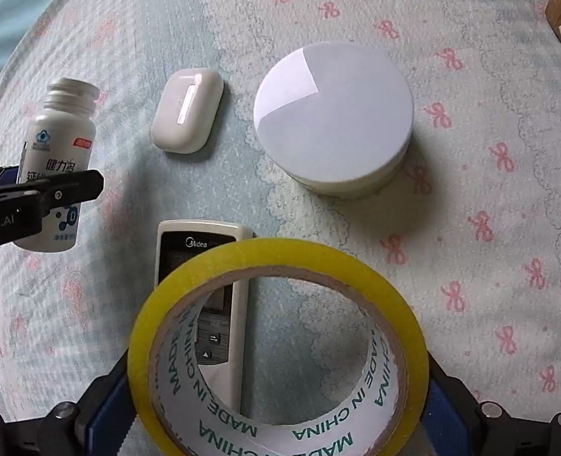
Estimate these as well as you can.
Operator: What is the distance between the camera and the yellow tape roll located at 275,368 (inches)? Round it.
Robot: The camera is 6 inches from the yellow tape roll located at 275,368.
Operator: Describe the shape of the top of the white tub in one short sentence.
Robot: The top of the white tub is round and flat.
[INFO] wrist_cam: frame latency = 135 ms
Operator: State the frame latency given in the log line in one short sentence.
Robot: The frame latency is 135 ms.
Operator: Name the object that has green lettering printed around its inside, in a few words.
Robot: a roll of tape
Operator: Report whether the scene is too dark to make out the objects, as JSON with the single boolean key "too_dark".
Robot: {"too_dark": false}
